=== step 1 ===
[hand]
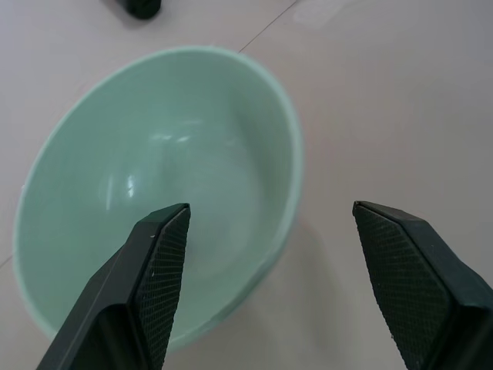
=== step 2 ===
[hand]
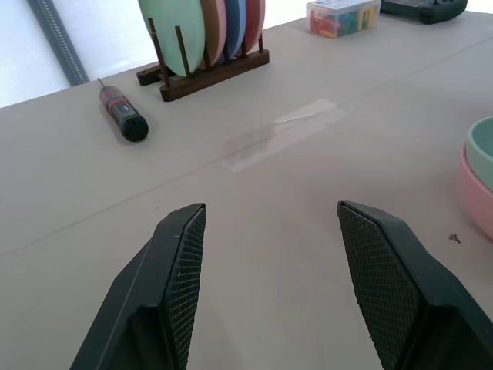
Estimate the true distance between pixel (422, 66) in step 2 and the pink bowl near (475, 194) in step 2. 34.7 centimetres
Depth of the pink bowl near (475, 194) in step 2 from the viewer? 21.8 centimetres
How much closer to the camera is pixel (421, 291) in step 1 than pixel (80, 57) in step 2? 73.7 centimetres
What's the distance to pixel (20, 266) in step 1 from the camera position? 13.2 centimetres
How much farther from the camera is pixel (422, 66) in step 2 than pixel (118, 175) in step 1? 30.4 centimetres
